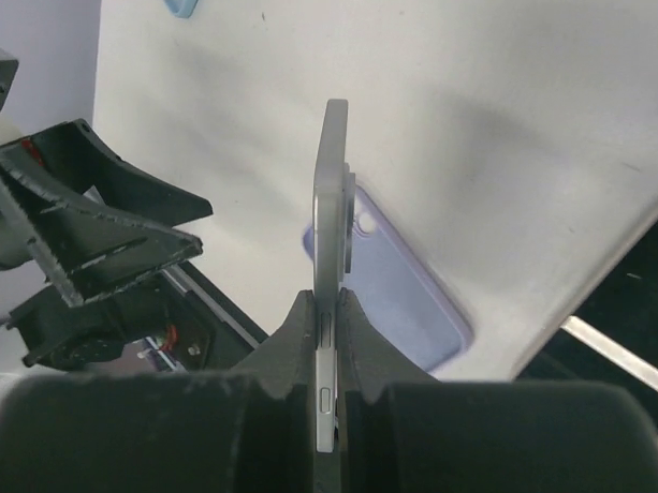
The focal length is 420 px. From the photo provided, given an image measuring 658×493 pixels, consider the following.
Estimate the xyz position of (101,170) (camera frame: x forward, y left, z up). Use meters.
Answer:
(0.319, 0.174, 0.058)

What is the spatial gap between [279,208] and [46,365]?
0.909 feet

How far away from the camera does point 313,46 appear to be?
330mm

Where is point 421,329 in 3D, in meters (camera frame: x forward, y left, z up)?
(0.308, -0.068, -0.061)

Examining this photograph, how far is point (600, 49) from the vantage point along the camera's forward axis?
21.6 centimetres

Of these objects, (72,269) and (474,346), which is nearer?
(72,269)

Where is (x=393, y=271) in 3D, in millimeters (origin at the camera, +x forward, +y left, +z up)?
(316, -49, -19)

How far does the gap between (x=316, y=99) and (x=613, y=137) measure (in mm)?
209

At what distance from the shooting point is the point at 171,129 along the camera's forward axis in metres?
0.470

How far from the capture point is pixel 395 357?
0.086 metres

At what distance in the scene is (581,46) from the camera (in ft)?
0.724

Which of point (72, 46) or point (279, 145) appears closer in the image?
point (279, 145)

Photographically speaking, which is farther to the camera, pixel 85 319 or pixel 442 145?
pixel 85 319

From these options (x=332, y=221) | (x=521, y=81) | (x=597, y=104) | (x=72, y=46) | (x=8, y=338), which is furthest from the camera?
(x=72, y=46)

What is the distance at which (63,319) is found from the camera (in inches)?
16.21

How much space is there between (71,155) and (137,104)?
23.6cm

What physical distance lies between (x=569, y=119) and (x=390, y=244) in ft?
0.460

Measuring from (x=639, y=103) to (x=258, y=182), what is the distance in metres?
0.291

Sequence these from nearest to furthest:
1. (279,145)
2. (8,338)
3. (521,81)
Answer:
(521,81), (279,145), (8,338)

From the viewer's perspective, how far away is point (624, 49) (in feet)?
0.689

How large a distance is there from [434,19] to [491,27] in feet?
0.126

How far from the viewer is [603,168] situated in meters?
0.223

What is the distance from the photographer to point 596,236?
23.0 centimetres
